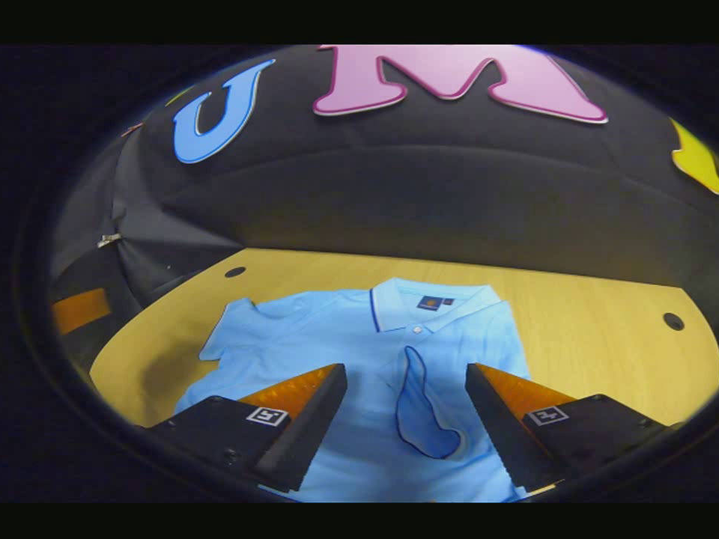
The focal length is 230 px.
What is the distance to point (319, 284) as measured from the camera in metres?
0.397

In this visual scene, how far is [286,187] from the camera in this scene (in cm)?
40.9

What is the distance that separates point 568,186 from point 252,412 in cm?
41.6

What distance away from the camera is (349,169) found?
0.333 metres

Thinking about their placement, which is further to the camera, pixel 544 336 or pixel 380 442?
pixel 544 336

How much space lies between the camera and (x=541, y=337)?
7.75 inches

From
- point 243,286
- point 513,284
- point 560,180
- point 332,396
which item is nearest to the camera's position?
point 332,396

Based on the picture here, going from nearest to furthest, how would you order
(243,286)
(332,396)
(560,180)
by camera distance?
(332,396), (560,180), (243,286)

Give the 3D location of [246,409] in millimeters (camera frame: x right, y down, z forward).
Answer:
(-57, 68, 70)

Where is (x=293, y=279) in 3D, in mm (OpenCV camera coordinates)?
(-130, 20, 428)

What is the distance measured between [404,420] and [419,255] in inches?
13.28

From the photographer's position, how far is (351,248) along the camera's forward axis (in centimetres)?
48.2

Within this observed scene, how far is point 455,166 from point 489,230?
13.1 centimetres

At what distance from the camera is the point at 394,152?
28.2 cm

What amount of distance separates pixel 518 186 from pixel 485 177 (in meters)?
0.051

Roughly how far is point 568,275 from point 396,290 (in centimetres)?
34.9

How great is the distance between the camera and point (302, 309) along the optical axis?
0.327m

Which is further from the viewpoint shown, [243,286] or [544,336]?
[243,286]

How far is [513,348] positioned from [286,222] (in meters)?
0.510

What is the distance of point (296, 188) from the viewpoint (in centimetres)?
40.2

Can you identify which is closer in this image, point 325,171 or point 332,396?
point 332,396

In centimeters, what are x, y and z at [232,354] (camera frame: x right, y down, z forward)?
(-18.4, 12.3, 24.9)

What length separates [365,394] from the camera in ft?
0.591
